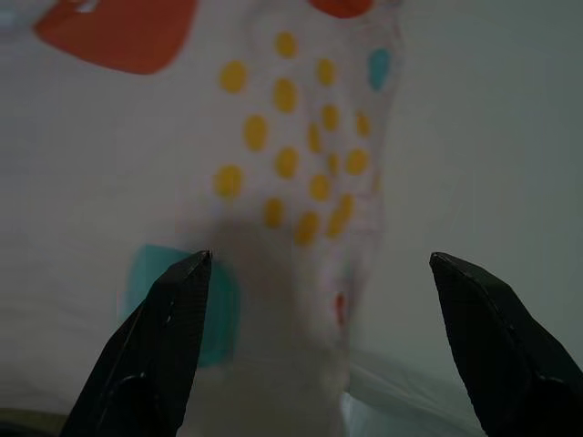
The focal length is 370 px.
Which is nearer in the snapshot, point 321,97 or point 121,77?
point 121,77

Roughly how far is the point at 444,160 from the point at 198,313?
0.895 feet

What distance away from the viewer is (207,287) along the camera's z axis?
0.359 ft

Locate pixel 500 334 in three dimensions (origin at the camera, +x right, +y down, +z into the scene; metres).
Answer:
(0.043, 0.025, 0.075)

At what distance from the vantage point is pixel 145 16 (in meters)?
0.161

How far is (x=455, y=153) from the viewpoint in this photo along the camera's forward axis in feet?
1.036

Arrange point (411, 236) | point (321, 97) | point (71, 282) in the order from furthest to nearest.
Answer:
point (411, 236) > point (321, 97) > point (71, 282)

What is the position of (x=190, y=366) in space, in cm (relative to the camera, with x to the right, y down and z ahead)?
(-2.4, 3.7, 8.9)

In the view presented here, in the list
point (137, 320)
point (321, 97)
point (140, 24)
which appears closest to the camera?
point (137, 320)

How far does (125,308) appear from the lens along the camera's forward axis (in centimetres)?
14.2

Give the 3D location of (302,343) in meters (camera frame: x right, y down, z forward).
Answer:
(0.006, 0.064, 0.180)

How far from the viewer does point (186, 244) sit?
15.2 centimetres

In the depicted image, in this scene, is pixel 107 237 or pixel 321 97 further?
pixel 321 97

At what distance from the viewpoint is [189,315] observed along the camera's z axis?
0.090 metres

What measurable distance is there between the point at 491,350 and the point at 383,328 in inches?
7.42

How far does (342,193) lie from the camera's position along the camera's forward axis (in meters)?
0.204

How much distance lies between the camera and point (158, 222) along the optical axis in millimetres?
149

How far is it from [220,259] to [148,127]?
0.209ft

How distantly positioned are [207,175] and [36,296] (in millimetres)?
79

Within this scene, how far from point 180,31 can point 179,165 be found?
0.200 feet

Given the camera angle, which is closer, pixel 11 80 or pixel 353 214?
pixel 11 80

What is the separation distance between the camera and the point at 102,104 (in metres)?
0.151

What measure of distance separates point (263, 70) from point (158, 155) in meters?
0.064
